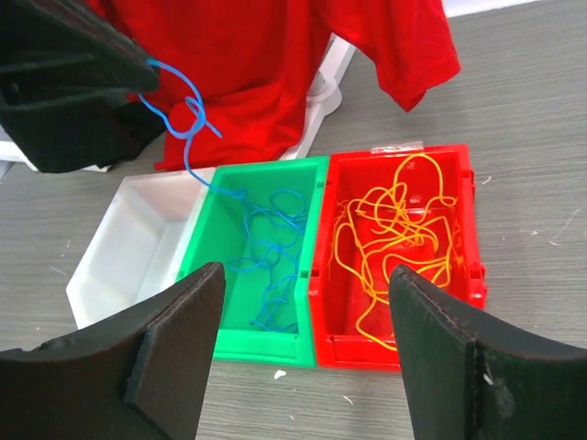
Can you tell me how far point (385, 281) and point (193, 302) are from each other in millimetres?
267

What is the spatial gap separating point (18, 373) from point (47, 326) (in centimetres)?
50.6

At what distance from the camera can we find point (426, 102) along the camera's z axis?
0.477 meters

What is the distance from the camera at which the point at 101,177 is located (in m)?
0.614

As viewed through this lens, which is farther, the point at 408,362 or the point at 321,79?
the point at 321,79

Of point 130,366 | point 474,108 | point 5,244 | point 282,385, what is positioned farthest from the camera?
point 5,244

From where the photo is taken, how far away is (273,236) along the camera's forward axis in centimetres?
43.3

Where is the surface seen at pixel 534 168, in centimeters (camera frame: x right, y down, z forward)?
(23.6, -5.1, 37.7)

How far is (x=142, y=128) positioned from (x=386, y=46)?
1.414 ft

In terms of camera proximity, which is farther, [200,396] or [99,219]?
[99,219]

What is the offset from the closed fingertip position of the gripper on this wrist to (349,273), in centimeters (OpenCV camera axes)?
(4.8, 2.9, 21.3)

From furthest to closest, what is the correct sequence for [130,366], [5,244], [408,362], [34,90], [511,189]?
[5,244] → [511,189] → [34,90] → [408,362] → [130,366]

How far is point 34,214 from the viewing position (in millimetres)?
616

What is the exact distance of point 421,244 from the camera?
0.358 meters

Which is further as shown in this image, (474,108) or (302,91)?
(474,108)

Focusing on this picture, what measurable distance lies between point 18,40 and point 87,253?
24.5 cm

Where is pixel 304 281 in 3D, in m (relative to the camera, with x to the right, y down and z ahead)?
(0.009, 0.047, 0.299)

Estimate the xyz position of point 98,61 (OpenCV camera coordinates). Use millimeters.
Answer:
(-105, -85, 219)

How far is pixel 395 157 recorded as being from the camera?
0.342m

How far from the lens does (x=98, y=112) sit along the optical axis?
382 mm

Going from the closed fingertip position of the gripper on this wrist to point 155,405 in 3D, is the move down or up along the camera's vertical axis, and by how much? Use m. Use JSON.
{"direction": "down", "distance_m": 0.021}

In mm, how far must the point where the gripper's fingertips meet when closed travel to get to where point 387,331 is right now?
210

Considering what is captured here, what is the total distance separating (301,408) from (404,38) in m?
0.311

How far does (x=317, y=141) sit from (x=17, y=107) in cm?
33.6

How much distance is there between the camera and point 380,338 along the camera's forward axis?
0.945ft

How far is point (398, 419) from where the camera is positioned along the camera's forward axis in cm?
29.4

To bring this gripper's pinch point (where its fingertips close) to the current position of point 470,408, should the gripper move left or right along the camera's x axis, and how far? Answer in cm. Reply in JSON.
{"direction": "right", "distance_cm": 3.0}
